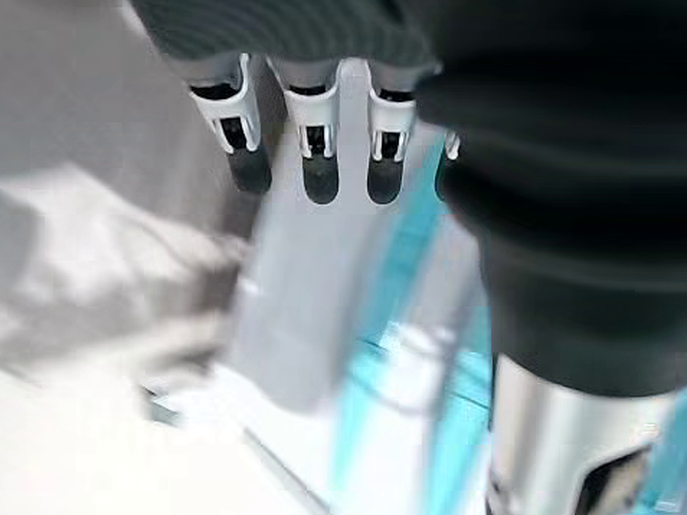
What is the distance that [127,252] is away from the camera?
625mm

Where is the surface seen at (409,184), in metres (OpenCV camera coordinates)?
(0.062, -0.067, 0.429)

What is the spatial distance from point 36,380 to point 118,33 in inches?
17.69

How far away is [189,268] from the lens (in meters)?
0.68

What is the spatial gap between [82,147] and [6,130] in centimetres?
7.4

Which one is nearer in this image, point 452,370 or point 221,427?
point 452,370

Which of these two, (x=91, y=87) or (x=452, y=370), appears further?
(x=91, y=87)

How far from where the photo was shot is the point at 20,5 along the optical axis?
1.713 feet

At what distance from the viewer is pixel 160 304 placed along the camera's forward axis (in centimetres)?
66.3

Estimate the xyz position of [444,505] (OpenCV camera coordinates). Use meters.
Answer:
(0.075, 0.185, 0.308)

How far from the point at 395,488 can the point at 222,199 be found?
1.653 feet

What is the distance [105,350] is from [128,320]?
52 millimetres

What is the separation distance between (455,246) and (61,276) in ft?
1.65

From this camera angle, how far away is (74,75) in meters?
0.56

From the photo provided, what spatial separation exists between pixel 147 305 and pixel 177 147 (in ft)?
0.75

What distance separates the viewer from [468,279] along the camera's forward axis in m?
0.35

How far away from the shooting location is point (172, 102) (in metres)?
0.63

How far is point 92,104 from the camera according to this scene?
0.58m

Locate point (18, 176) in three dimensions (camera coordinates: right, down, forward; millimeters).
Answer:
(-375, -90, 539)

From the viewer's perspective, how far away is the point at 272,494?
43.3 cm
